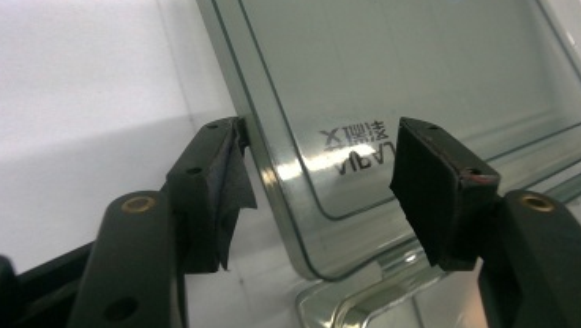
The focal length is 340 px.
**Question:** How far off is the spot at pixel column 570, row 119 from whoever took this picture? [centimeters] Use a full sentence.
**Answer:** Seen from the camera, the spot at pixel column 570, row 119 lies at a depth of 19.5 centimeters.

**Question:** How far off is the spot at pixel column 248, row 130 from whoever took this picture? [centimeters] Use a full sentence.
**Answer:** Seen from the camera, the spot at pixel column 248, row 130 lies at a depth of 10.7 centimeters.

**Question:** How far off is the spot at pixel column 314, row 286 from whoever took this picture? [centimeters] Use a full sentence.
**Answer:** Seen from the camera, the spot at pixel column 314, row 286 lies at a depth of 11.3 centimeters.

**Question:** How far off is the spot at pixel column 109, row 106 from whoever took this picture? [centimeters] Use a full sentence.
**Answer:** Seen from the camera, the spot at pixel column 109, row 106 lies at a depth of 9.8 centimeters.

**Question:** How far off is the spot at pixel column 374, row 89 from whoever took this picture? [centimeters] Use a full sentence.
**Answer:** Seen from the camera, the spot at pixel column 374, row 89 lies at a depth of 13.8 centimeters.

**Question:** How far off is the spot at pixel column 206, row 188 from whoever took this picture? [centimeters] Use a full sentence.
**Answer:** Seen from the camera, the spot at pixel column 206, row 188 lies at a depth of 6.7 centimeters.

